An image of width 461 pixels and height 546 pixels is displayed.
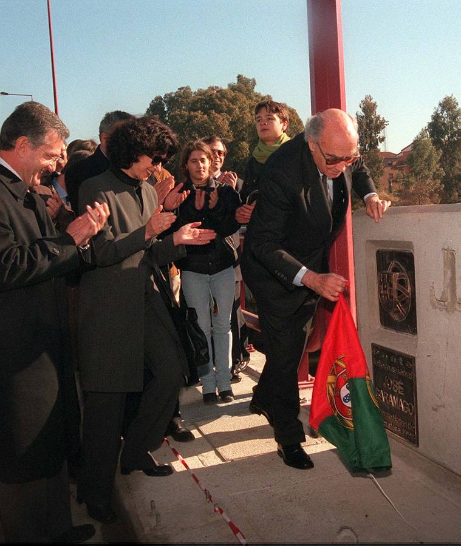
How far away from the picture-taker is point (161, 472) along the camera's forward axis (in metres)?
3.68

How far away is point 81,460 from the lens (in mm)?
3266

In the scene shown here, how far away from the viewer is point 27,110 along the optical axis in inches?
105

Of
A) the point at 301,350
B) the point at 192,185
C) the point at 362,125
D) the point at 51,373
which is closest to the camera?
the point at 51,373

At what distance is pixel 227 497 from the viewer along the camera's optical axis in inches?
132

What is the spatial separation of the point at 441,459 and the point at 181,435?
5.54 ft

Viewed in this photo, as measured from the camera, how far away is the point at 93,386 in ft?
10.4

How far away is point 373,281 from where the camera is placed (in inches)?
150

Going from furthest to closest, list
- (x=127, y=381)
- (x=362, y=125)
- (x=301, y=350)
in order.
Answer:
(x=362, y=125), (x=301, y=350), (x=127, y=381)

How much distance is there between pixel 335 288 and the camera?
3.16 metres

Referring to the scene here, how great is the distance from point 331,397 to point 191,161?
2245mm

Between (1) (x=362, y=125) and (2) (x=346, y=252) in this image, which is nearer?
(2) (x=346, y=252)

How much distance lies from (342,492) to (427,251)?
131cm

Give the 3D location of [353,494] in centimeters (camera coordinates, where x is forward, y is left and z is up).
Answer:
(329, -63, -113)

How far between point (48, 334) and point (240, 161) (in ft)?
121

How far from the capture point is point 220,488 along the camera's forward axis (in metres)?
3.48

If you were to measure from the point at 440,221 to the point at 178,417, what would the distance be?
2.26 metres

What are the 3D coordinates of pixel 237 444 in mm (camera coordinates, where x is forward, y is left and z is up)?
(4105, -43, -1096)

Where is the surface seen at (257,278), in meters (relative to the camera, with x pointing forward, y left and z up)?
(3.73, -0.15, -0.03)

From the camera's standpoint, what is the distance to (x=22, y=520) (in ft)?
8.50

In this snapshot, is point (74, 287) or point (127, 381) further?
point (74, 287)

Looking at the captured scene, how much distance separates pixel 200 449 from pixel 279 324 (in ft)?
3.40

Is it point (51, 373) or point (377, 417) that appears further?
point (377, 417)
